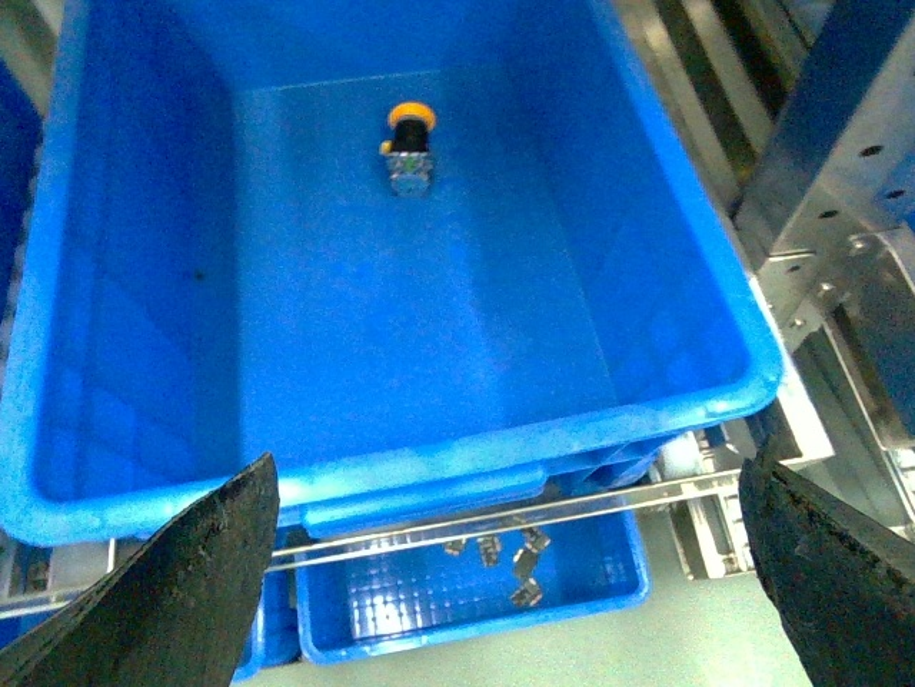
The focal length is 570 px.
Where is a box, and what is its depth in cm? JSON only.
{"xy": [431, 470], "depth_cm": 23.0}
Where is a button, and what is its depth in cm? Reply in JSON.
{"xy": [408, 143], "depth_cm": 48.2}
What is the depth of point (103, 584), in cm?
7.0
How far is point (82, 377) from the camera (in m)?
0.27
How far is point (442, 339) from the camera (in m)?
0.44
